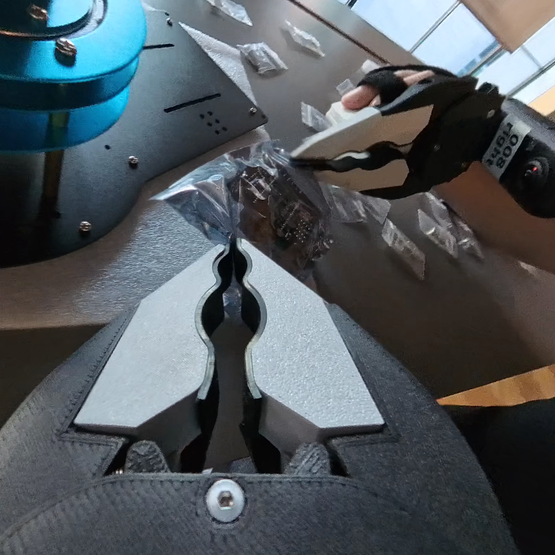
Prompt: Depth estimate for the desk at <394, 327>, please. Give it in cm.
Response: I'd say 28.1 centimeters.

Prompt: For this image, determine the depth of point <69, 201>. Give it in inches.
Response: Approximately 5.7 inches.

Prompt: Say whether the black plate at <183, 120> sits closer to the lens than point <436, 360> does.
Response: yes

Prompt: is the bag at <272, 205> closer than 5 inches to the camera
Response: no

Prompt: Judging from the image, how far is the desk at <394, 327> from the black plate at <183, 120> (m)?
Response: Straight line: 0.226 meters.

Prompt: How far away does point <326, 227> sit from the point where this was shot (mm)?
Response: Around 198 millimeters.

